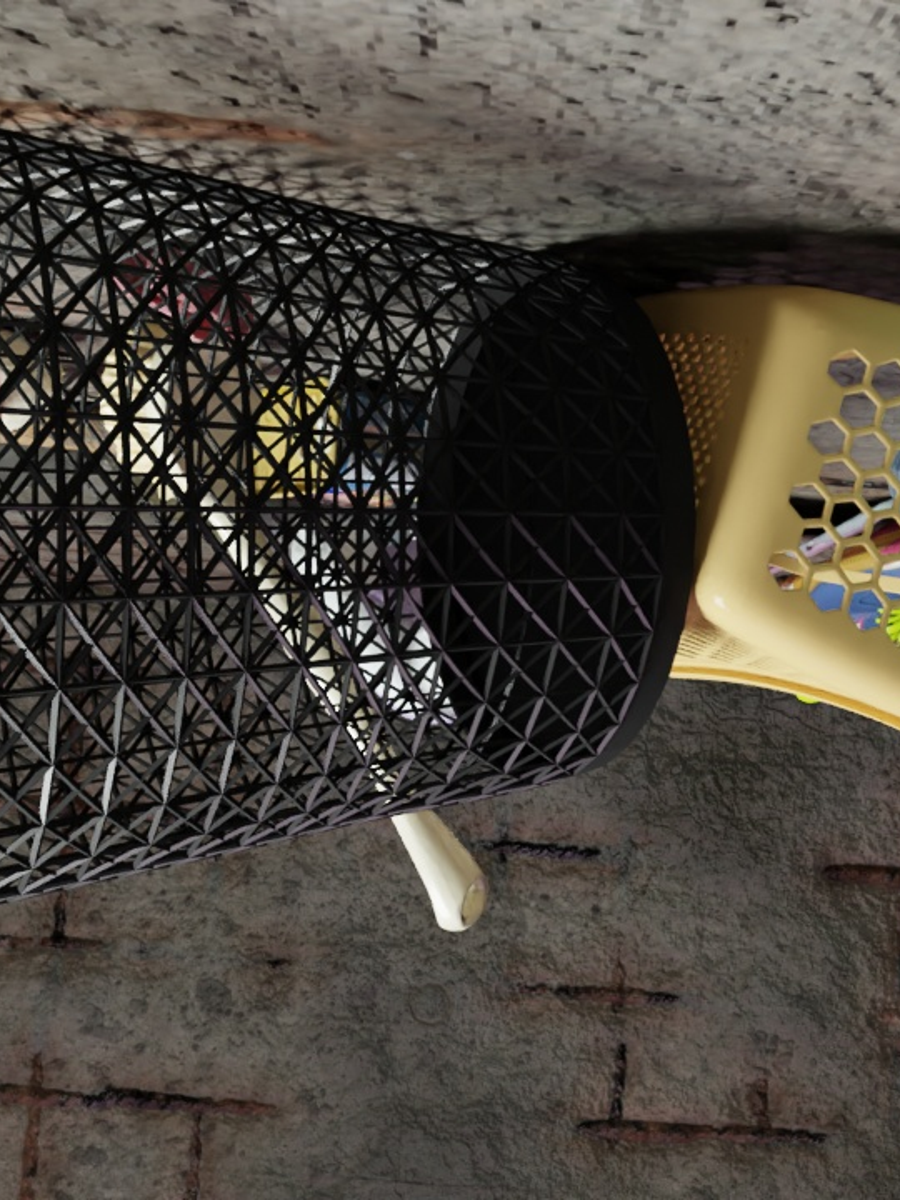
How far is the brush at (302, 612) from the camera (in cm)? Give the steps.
Edges: (109, 350), (487, 894)
True span across the view: about 26.2 cm
Span in pixels = sqrt((487 - 109)^2 + (894 - 350)^2) = 662 px
Focal length: about 1530 px
Distance from the camera = focal length * true span / span in pixels = 1530 * 26.2 / 662 = 60.6 cm
